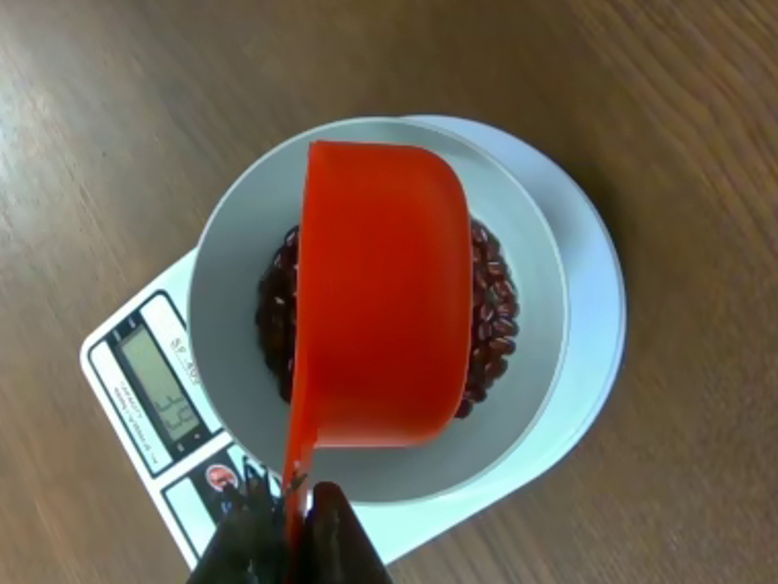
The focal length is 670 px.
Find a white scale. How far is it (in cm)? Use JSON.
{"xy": [136, 357], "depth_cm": 30.6}
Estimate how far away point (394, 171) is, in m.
0.109
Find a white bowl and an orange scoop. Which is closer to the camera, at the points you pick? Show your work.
White bowl: pixel (381, 476), depth ~ 21.9 cm
Orange scoop: pixel (381, 351), depth ~ 9.8 cm
Compare the depths: 9.8 < 21.9
Answer: orange scoop
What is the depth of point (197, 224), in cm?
32.1
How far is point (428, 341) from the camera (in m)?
0.100
